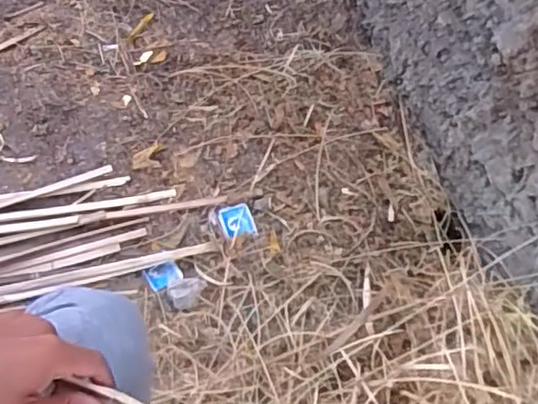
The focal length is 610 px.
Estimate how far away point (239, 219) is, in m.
1.121
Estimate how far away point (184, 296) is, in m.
1.041
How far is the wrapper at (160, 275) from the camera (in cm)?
107.0
